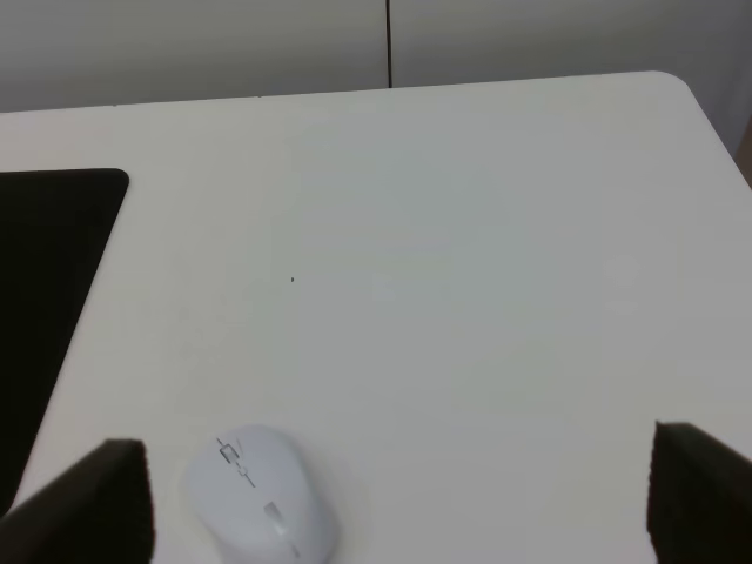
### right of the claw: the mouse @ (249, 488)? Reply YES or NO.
NO

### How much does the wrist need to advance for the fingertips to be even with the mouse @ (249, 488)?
212mm

